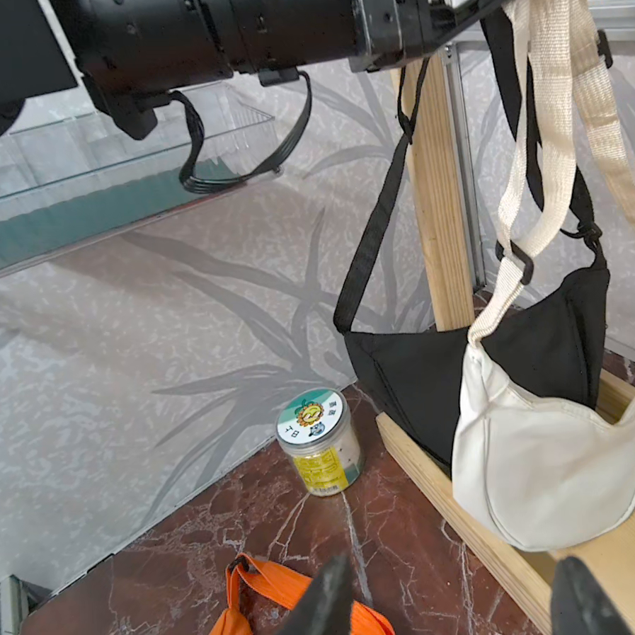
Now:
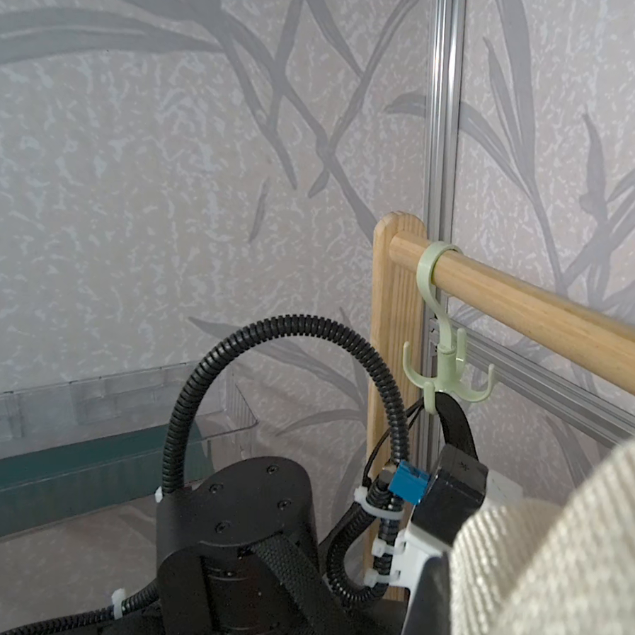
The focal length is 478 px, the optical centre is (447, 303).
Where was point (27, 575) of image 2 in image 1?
[108, 337]
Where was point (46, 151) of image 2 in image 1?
out of view
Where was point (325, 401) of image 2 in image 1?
[343, 136]
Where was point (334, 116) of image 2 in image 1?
out of view
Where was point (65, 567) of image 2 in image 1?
[140, 327]
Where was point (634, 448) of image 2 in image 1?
moved
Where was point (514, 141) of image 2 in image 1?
out of view
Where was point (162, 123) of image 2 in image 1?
out of view
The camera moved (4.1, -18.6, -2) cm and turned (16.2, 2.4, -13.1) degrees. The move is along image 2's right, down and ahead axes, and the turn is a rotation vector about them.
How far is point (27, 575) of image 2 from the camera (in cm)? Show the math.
Match in image 1: (108, 337)
Lens distortion: small, but non-square pixels can throw off triangulation
Depth by eye ≈ 51.9 cm
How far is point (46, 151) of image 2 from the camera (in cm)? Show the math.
Match in image 1: out of view, so can't triangulate
Depth by eye ≈ 43.6 cm
